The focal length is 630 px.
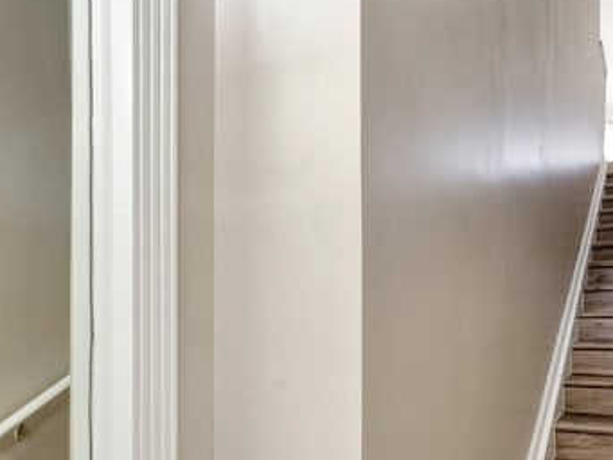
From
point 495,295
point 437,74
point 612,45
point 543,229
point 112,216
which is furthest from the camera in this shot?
point 612,45

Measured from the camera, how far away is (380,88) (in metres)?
1.11

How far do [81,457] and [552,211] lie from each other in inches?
85.4

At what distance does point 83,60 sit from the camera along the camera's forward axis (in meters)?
1.08

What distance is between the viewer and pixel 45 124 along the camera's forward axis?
132 centimetres

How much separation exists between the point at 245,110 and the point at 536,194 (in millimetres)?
1534

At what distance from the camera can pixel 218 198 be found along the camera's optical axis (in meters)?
1.17

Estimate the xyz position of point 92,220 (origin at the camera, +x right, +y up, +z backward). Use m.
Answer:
(-0.34, 0.02, -1.07)

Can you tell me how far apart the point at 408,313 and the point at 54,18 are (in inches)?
35.2

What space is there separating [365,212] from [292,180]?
0.48 ft

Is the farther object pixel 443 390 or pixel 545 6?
pixel 545 6

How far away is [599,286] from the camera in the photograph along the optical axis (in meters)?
3.27

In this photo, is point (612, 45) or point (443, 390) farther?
point (612, 45)

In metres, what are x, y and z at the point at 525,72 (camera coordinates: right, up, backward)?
(0.79, 0.57, -2.17)

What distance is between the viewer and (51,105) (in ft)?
4.22

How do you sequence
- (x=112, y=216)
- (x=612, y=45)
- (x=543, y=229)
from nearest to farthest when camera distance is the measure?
1. (x=112, y=216)
2. (x=543, y=229)
3. (x=612, y=45)

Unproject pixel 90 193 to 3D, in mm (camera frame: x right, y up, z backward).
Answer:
(-344, 62, -1071)

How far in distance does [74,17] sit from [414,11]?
628 mm

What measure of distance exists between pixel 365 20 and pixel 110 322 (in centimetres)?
65

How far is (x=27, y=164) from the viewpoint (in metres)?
1.44

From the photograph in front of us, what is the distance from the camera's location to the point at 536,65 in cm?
236

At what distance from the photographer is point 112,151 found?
3.41 feet

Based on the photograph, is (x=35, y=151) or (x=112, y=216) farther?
(x=35, y=151)
